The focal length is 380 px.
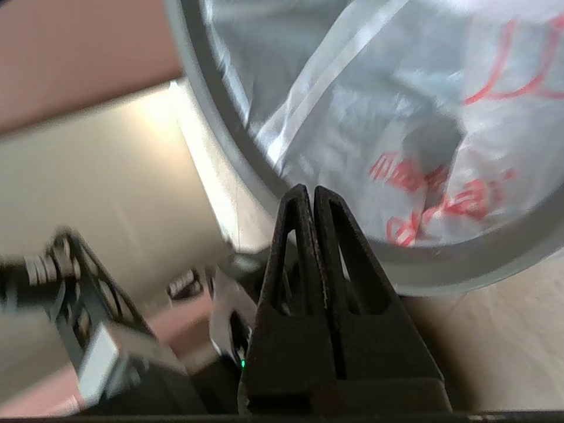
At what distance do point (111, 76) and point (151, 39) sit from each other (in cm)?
9.6

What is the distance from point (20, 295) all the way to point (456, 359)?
0.681 metres

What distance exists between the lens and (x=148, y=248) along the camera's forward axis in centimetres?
135.3

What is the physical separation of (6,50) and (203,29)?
48.0 centimetres

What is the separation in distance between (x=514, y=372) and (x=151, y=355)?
0.511 metres

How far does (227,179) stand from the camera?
1.107 meters

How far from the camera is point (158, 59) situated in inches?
27.75

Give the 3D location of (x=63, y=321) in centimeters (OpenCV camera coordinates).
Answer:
(-33.4, 16.9, 58.1)

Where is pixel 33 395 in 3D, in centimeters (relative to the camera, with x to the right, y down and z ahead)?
(-67.4, 50.0, 102.8)

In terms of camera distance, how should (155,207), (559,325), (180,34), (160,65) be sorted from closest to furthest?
(180,34), (559,325), (160,65), (155,207)

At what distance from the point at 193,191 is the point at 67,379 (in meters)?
0.682

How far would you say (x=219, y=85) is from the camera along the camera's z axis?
0.244 meters

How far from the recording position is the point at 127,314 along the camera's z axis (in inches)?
21.98

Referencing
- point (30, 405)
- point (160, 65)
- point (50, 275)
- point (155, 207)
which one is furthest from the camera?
point (155, 207)

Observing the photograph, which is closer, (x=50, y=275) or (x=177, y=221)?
(x=50, y=275)

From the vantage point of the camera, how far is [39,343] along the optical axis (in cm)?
107.4

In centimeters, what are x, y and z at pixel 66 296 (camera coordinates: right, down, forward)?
(-33.2, 13.1, 58.3)

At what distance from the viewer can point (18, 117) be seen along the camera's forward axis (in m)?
0.605

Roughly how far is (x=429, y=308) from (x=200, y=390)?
1.252 ft

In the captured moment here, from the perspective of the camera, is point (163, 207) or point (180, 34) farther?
point (163, 207)

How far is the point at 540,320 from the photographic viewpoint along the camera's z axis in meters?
0.470

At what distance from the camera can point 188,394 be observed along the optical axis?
49.8 centimetres
